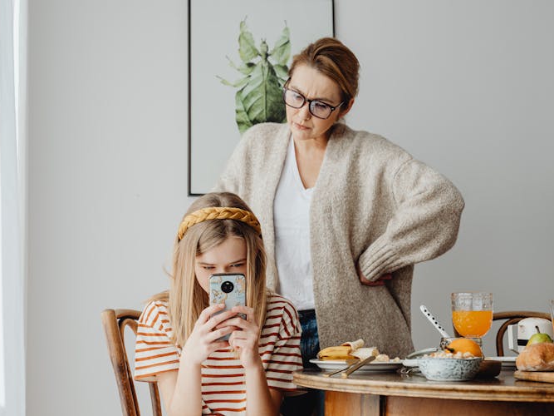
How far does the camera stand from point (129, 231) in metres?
2.36

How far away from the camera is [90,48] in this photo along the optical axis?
94.1 inches

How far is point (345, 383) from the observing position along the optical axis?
1102 mm

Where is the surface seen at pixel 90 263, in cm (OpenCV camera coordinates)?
(-62, 18, 232)

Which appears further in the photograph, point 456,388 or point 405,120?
point 405,120

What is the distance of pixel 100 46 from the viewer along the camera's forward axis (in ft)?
7.88

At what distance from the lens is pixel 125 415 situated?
1.46 m

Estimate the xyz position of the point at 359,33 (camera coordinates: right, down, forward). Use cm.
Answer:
(31, -65, 256)

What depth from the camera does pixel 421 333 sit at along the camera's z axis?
251 cm

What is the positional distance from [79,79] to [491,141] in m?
1.52

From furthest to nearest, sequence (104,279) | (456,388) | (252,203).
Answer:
(104,279), (252,203), (456,388)

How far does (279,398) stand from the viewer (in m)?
1.48

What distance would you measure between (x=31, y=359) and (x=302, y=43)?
4.68 ft

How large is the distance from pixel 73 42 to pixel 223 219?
1228 millimetres

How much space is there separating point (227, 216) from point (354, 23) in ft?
4.47

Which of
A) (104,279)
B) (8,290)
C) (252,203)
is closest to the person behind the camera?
(8,290)

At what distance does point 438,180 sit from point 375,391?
89 cm

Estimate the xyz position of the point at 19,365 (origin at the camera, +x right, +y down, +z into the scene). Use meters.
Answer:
(-0.58, 0.36, 1.57)

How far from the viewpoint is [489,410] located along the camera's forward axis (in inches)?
39.5

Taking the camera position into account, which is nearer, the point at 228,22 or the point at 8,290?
the point at 8,290

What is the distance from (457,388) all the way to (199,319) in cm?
53

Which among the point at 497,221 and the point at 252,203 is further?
the point at 497,221

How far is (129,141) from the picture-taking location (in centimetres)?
239
